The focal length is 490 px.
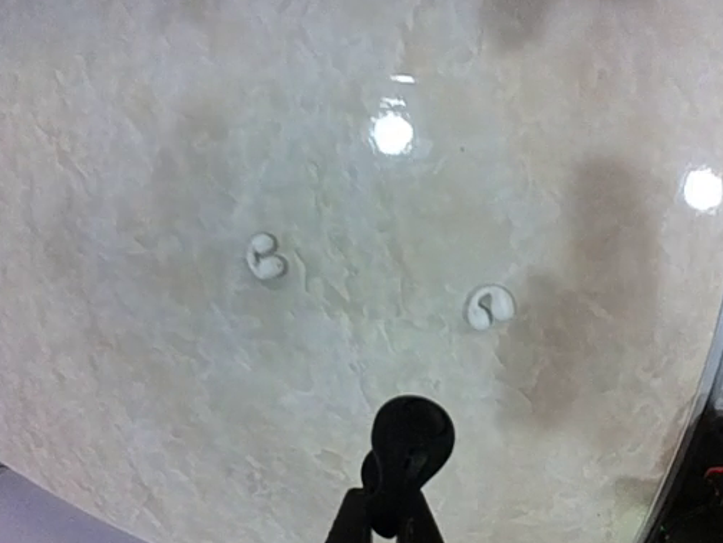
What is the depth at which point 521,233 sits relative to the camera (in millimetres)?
266

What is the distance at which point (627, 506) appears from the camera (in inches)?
11.28

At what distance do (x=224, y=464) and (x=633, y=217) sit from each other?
34.0cm

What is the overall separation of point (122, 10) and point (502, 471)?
42.4 cm

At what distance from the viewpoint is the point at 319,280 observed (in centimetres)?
30.2

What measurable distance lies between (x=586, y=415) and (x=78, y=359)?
1.324 ft

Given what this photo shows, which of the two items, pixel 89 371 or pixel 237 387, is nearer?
pixel 237 387

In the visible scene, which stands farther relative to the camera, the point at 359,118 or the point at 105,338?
the point at 105,338

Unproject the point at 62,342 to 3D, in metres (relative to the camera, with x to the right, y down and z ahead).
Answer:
(-0.267, 0.065, 0.378)

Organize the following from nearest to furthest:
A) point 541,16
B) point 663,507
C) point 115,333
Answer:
point 541,16
point 663,507
point 115,333

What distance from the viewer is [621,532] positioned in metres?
0.292

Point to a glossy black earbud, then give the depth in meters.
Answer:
(410, 438), 0.084 meters

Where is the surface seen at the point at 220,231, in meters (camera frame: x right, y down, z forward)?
(-0.093, -0.026, 0.312)

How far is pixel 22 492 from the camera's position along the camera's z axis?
493 millimetres

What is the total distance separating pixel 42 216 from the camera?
0.353 meters

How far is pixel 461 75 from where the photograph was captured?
0.254 metres

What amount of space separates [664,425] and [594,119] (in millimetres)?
201

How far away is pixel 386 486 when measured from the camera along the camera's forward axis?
3.17 inches
